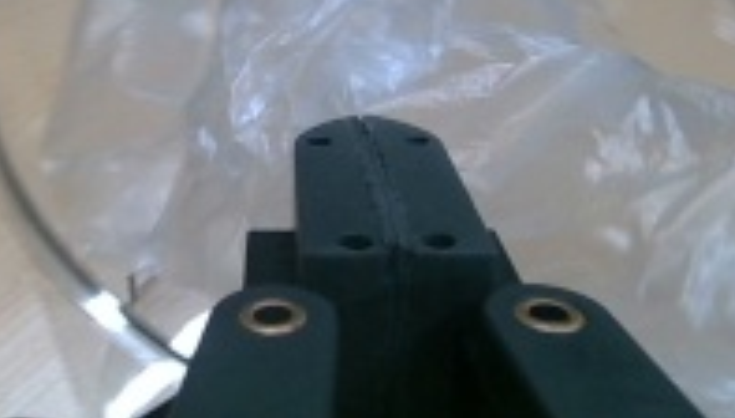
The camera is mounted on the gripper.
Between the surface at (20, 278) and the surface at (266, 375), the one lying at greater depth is the surface at (20, 278).
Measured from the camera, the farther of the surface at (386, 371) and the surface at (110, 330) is the surface at (110, 330).
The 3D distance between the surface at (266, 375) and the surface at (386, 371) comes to two centimetres.
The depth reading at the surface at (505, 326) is seven centimetres.
